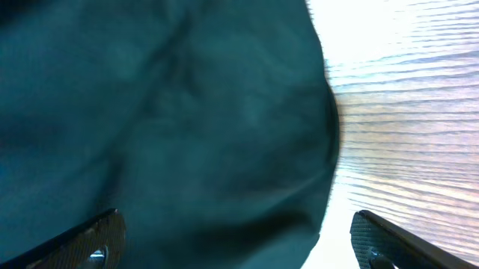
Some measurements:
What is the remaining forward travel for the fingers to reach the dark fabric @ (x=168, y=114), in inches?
roughly 7.5 inches
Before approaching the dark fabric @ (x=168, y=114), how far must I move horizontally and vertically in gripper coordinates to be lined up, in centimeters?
8.0 centimeters left and 2.5 centimeters down
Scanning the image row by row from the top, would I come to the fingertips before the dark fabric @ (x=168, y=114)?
no
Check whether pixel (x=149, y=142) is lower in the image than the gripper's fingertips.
no
